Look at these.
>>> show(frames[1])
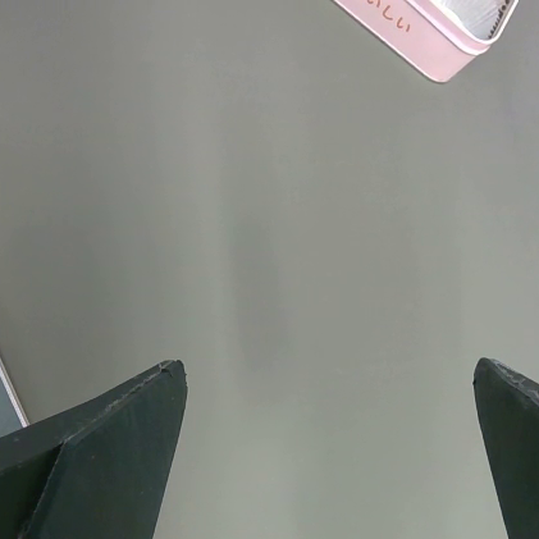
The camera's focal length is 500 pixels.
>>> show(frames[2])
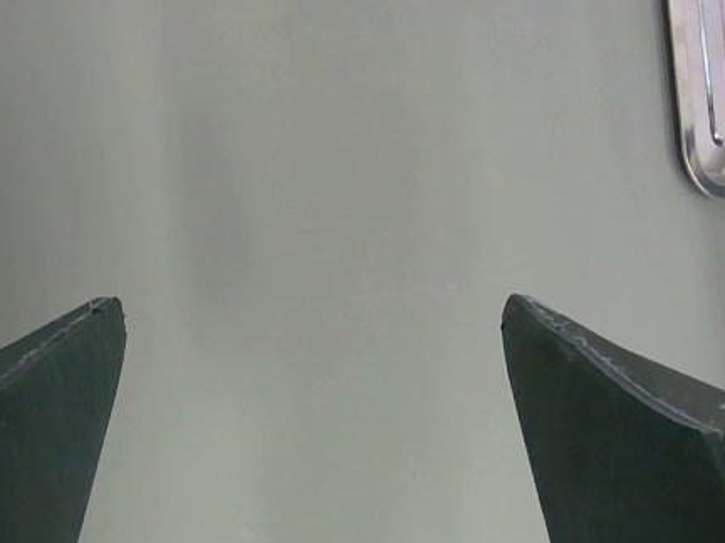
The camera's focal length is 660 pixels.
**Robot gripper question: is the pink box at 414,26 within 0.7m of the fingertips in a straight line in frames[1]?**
yes

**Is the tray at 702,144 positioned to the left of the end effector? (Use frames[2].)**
no

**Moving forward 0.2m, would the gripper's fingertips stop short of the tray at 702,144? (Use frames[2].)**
yes

